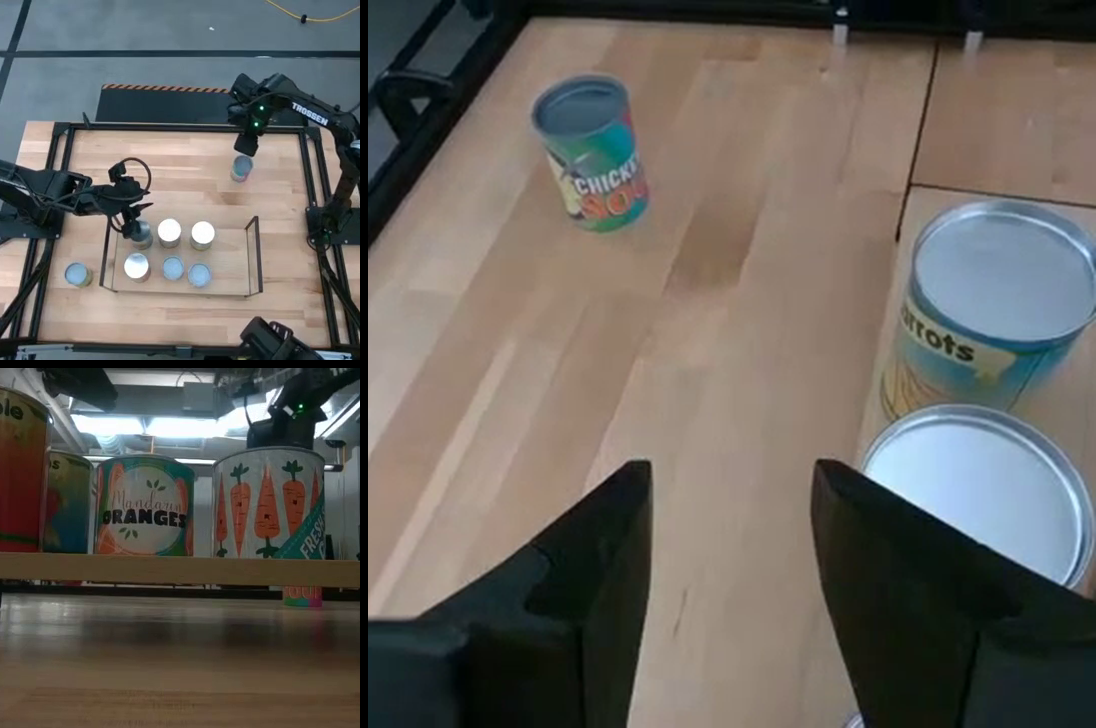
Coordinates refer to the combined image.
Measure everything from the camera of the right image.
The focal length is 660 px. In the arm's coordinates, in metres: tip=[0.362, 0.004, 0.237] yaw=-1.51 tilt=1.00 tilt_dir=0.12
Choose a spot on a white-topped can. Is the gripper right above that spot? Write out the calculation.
White-topped can: at (977, 508)
Spot straight below the gripper: (745, 723)
Gap right in the picture ≈ 0.075 m
Gap up in the picture ≈ 0.035 m
Picture right, in the arm's axes = (cos(yaw), sin(yaw)) = (cos(-1.51), sin(-1.51)) = (0.061, -0.998)
Picture up, in the arm's axes = (-sin(yaw), cos(yaw)) = (0.998, 0.061)
Move = gap right * picture right + gap up * picture up = 0.075 * (0.061, -0.998) + 0.035 * (0.998, 0.061) = (0.040, -0.073) m
Target = tip + move = (0.362, 0.004) + (0.040, -0.073) = (0.402, -0.069) m
Distance to move = sqrt(0.040^2 + (-0.073)^2) = 0.083 m
Lined up (within 0.02 m)? 0.083 >= 0.02, so no
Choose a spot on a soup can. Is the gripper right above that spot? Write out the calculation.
Soup can: at (587, 150)
Spot straight below the gripper: (745, 723)
Gap right in the picture ≈ -0.079 m
Gap up in the picture ≈ 0.317 m
Picture right, in the arm's axes = (cos(yaw), sin(yaw)) = (cos(-1.51), sin(-1.51)) = (0.061, -0.998)
Picture up, in the arm's axes = (-sin(yaw), cos(yaw)) = (0.998, 0.061)
Move = gap right * picture right + gap up * picture up = -0.079 * (0.061, -0.998) + 0.317 * (0.998, 0.061) = (0.312, 0.098) m
Target = tip + move = (0.362, 0.004) + (0.312, 0.098) = (0.674, 0.102) m
Distance to move = sqrt(0.312^2 + 0.098^2) = 0.327 m
Lined up (within 0.02 m)? 0.327 >= 0.02, so no
